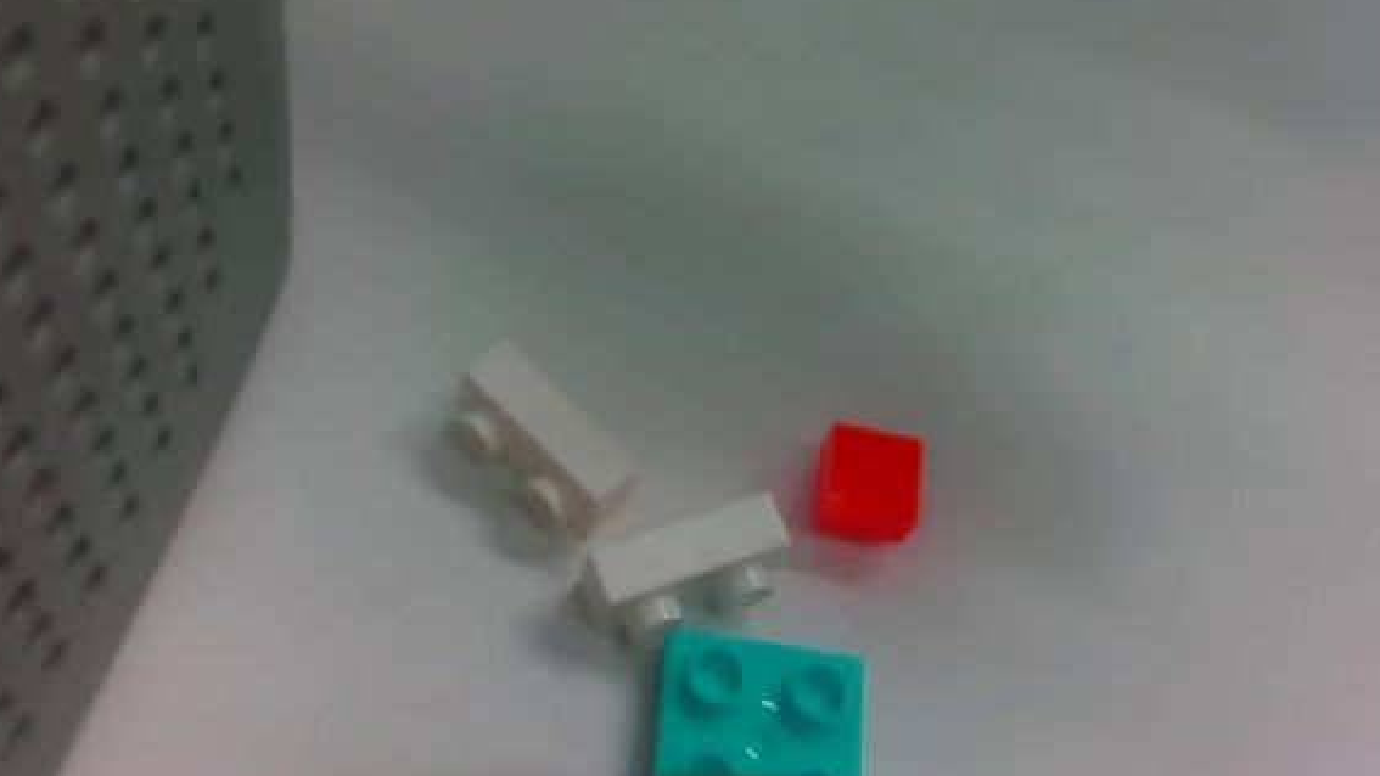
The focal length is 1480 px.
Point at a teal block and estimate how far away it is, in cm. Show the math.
Location: (753, 709)
Edges: (657, 703), (862, 728)
Apparent span = √((862 − 657)² + (728 − 703)²) = 207 px
Real span ≈ 3.1 cm
Distance from the camera = focal length × real span ÷ apparent span = 1480 × 3.1 ÷ 207 = 22.2 cm
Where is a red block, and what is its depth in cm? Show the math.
Location: (872, 470)
Edges: (861, 541), (880, 431)
Apparent span = √((880 − 861)² + (541 − 431)²) = 112 px
Real span ≈ 1.9 cm
Distance from the camera = focal length × real span ÷ apparent span = 1480 × 1.9 ÷ 112 = 25.1 cm
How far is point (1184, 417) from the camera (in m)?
0.272
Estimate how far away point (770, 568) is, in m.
0.239
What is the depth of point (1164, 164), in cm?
30.1
